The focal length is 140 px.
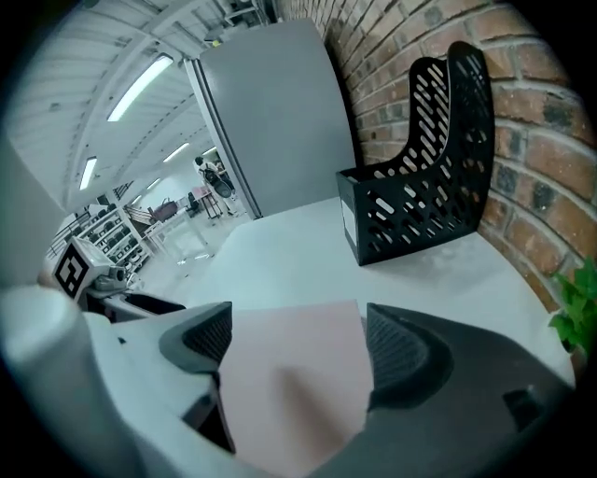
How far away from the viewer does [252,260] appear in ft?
0.98

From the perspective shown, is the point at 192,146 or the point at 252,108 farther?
the point at 192,146

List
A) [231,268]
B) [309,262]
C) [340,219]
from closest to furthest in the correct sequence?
[309,262]
[231,268]
[340,219]

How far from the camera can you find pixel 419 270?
161 millimetres

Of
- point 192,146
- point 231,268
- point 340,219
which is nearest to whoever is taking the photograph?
point 231,268

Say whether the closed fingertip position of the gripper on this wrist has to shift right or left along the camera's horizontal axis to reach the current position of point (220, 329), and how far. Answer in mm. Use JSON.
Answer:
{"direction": "left", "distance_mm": 35}

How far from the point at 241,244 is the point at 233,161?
381 millimetres

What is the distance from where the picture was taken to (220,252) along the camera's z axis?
374 mm

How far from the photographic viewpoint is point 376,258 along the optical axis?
0.635ft

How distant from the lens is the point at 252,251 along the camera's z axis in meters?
0.33

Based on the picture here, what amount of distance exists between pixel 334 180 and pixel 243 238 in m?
0.45

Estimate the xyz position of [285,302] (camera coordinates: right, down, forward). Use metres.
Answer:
(-0.017, 0.095, 0.195)

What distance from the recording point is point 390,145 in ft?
1.18

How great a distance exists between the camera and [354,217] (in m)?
0.17

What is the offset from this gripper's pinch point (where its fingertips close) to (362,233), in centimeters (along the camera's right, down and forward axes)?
(9.1, -5.8, 6.6)

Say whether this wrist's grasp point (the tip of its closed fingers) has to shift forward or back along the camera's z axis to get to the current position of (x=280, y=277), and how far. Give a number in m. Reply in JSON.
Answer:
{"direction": "forward", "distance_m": 0.130}

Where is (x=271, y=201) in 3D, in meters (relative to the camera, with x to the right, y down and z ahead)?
(-0.120, -0.167, 0.633)

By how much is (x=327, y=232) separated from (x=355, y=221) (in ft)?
0.43

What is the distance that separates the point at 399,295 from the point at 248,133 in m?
0.66

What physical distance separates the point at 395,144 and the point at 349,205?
0.37 meters

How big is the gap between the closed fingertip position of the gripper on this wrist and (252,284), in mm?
160

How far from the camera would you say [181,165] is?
3418 millimetres

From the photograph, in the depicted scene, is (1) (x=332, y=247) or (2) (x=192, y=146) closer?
(1) (x=332, y=247)

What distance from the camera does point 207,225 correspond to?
338.9 centimetres

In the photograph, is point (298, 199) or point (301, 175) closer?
point (301, 175)

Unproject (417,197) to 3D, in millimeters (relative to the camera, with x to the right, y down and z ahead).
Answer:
(146, -49, 138)

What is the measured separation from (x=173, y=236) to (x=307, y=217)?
3.94 m
